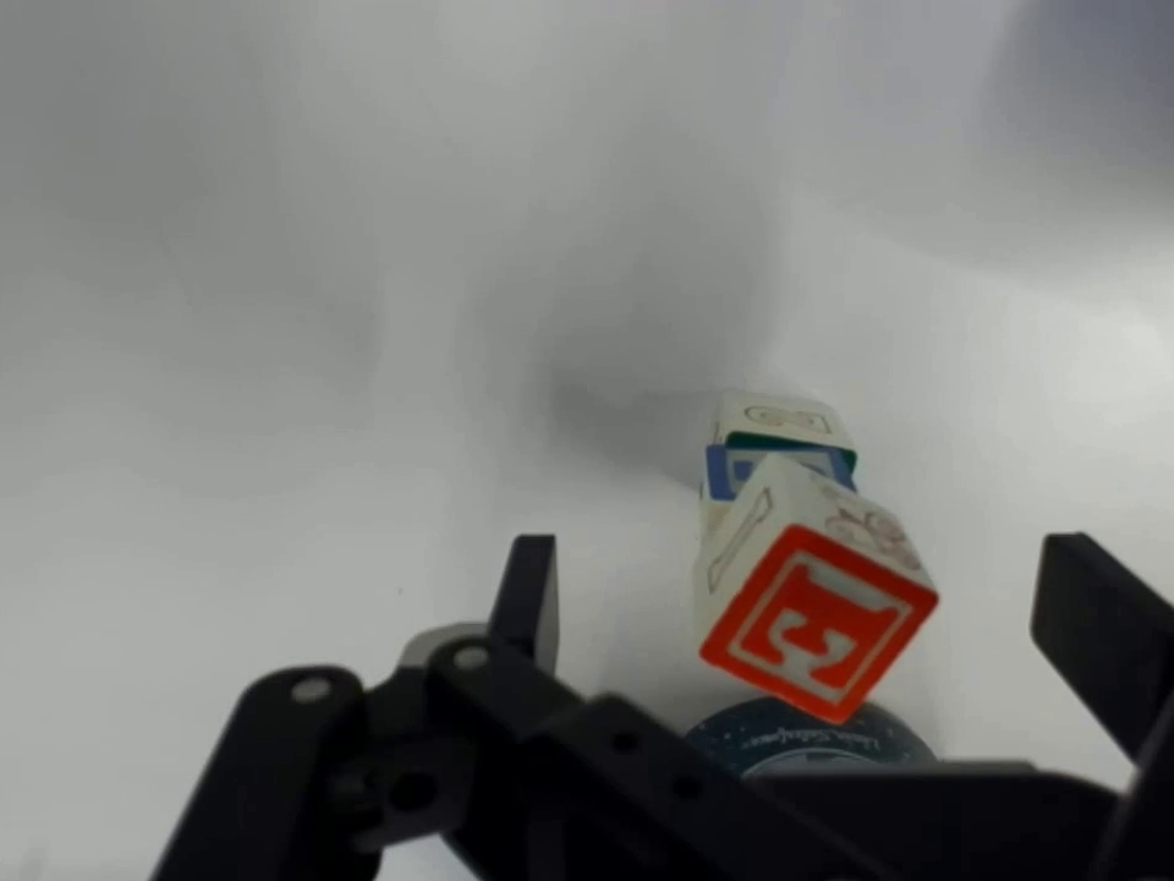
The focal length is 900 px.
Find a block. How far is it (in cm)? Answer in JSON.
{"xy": [816, 597], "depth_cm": 14.8}
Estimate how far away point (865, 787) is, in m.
0.094
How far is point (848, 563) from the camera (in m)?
0.146
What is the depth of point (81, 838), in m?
0.292
